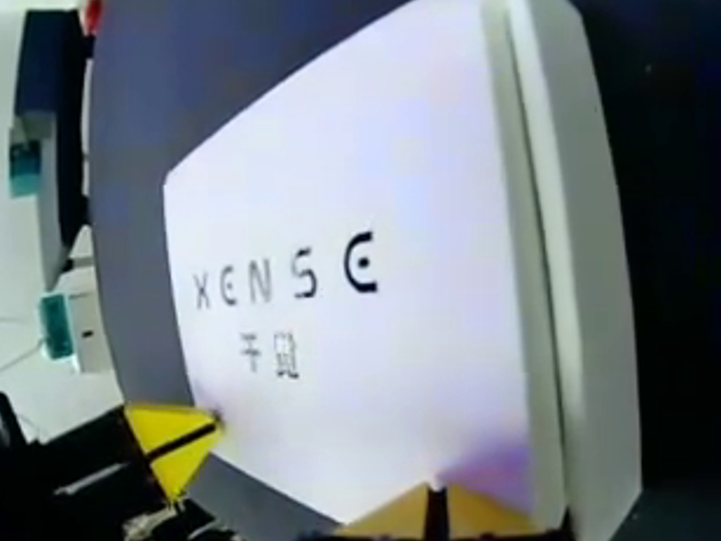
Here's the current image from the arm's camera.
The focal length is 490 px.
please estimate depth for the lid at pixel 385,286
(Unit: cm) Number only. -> 11.3
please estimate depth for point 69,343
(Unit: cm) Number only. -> 236.3
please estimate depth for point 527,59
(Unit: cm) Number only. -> 9.0
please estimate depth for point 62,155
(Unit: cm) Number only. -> 110.5
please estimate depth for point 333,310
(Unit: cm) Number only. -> 13.0
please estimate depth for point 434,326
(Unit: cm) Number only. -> 10.2
